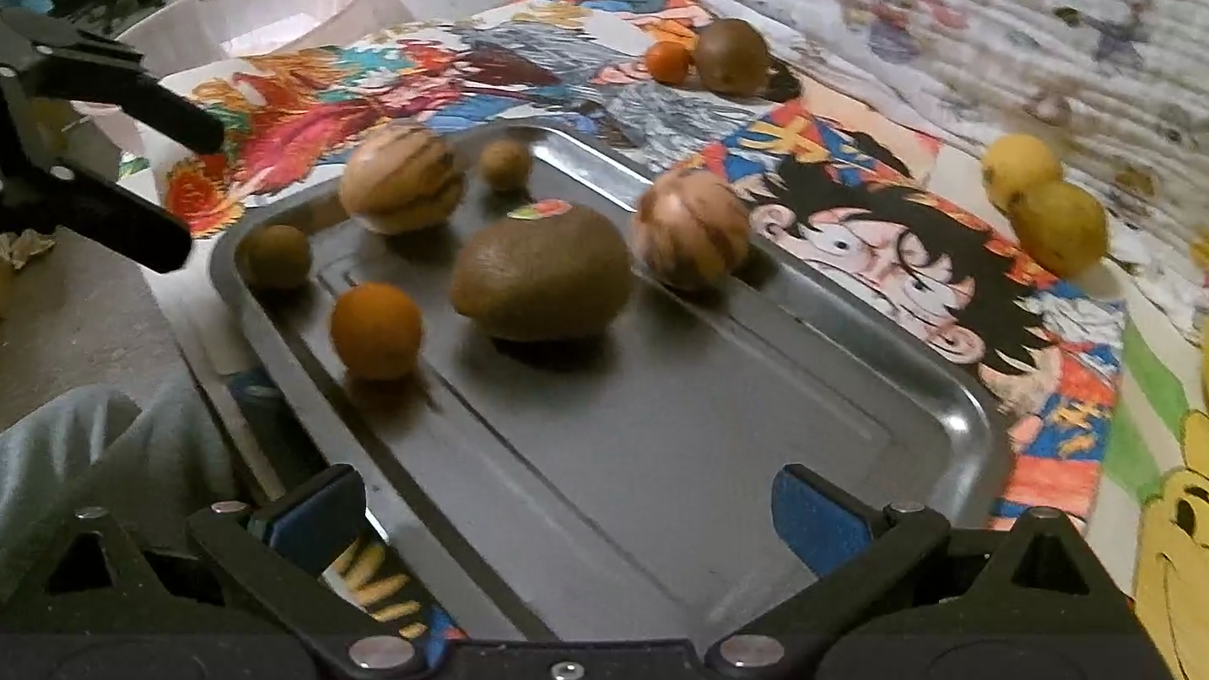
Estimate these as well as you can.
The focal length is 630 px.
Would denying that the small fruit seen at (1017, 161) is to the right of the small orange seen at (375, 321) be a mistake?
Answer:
yes
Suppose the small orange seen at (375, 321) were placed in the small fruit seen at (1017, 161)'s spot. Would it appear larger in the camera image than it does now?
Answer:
no
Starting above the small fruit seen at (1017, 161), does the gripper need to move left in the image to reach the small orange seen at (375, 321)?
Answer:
yes
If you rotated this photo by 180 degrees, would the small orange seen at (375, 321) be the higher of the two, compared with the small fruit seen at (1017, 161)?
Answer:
yes
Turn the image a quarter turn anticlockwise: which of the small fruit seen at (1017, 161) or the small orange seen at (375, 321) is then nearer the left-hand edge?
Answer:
the small fruit
